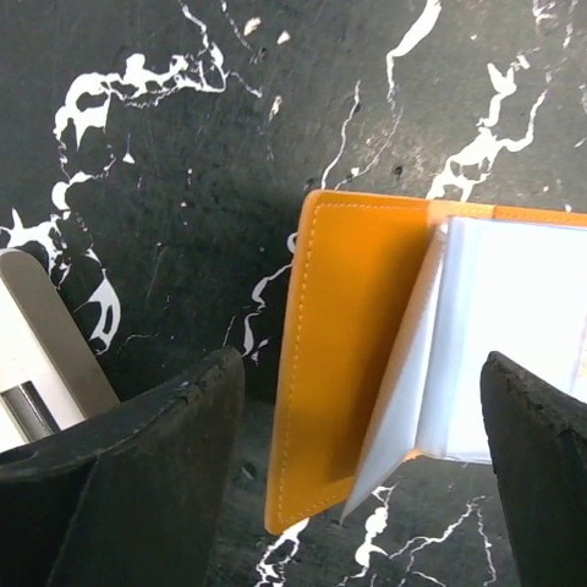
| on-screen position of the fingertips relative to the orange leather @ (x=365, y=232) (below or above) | below |
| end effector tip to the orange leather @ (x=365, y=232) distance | 4cm |
